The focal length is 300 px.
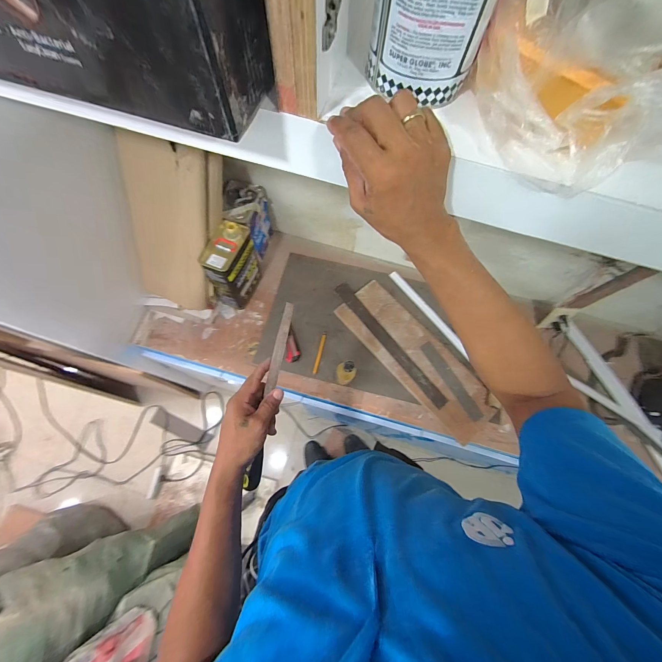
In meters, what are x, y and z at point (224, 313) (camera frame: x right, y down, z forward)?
(-0.379, -0.062, 1.060)

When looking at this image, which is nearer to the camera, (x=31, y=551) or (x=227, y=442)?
(x=227, y=442)

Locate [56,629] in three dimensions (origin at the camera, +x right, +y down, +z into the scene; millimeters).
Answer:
(-820, 891, 902)

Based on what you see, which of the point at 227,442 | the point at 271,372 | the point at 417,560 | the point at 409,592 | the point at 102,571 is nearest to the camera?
the point at 409,592

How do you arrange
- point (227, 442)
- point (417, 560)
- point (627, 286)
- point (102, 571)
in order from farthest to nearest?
1. point (102, 571)
2. point (627, 286)
3. point (227, 442)
4. point (417, 560)

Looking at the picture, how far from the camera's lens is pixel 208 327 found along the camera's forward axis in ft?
3.40

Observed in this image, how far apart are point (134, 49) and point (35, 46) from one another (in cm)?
9.3

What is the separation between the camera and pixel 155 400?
1675mm

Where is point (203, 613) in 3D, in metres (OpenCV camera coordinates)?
(-0.154, 0.340, 0.361)

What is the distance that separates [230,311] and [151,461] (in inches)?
43.11

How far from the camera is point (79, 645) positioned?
0.95m

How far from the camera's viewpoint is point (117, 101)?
0.26 metres

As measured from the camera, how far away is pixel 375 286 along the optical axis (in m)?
1.08

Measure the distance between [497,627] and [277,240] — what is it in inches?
46.19

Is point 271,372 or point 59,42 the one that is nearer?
point 59,42

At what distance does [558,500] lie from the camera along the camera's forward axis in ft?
0.81

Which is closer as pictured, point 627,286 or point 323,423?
point 627,286

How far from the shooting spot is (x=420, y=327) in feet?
3.38

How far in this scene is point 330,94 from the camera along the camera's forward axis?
11.64 inches

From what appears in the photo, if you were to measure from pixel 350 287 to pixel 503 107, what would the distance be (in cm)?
84.2

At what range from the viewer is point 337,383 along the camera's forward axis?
3.141 ft

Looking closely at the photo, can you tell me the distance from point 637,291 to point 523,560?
1066 mm

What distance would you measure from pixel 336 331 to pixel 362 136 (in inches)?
32.41
